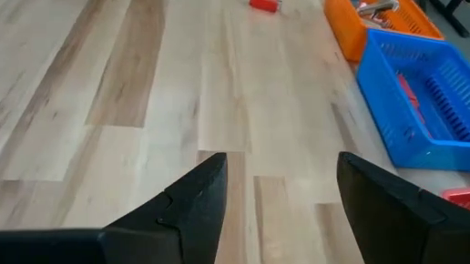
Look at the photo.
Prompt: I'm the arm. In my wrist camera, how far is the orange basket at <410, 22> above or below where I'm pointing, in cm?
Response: up: 3.1 centimetres

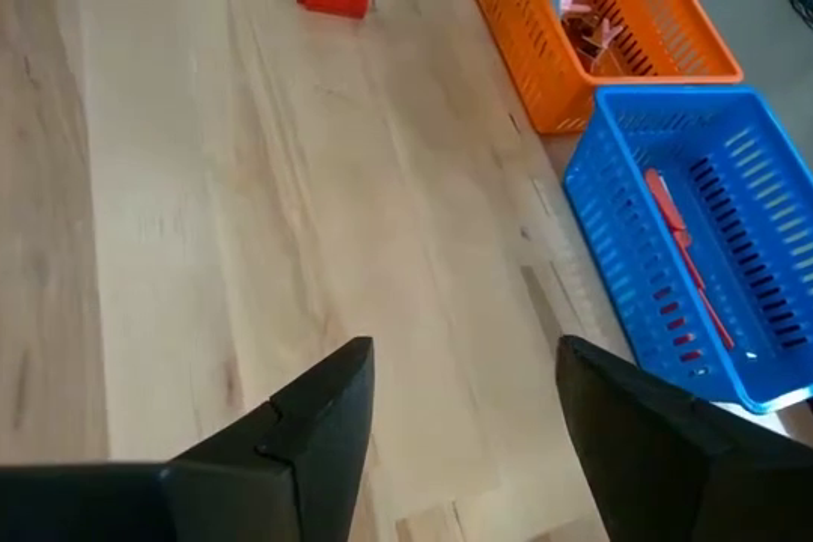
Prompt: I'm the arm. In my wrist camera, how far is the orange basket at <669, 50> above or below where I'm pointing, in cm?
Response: up: 7.9 centimetres

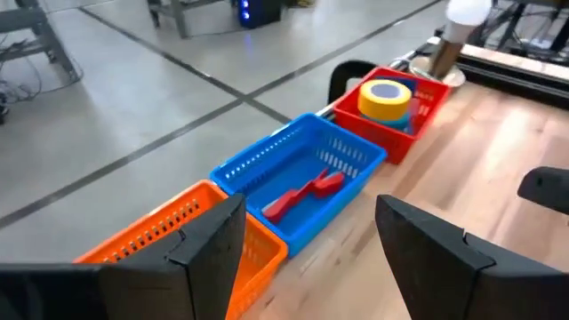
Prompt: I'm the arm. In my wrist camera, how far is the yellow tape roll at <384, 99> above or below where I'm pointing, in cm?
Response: up: 1.0 centimetres

